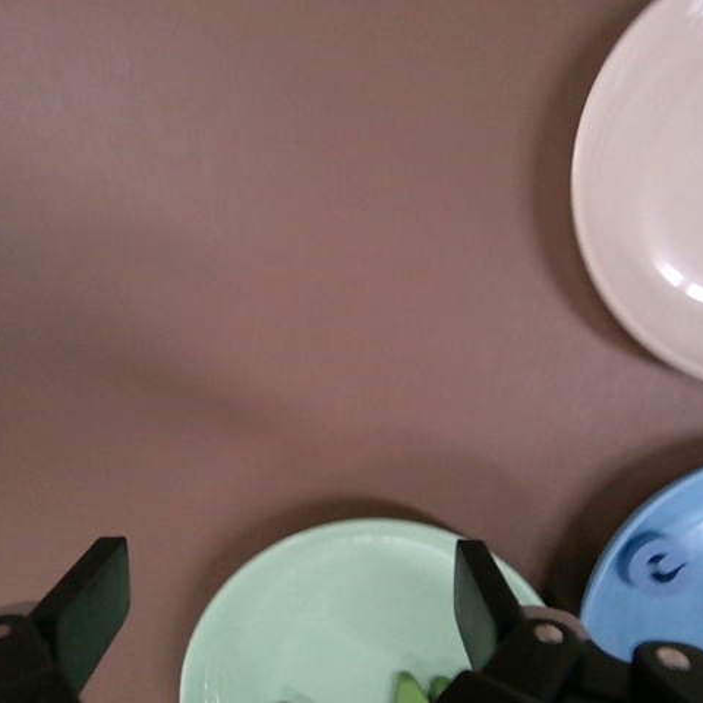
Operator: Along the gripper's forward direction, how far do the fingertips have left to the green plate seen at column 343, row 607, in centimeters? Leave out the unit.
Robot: 13.1
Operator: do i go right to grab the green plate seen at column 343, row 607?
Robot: Yes
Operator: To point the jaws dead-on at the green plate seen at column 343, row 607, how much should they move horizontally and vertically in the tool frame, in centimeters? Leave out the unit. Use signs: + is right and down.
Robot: [1.9, 8.3]
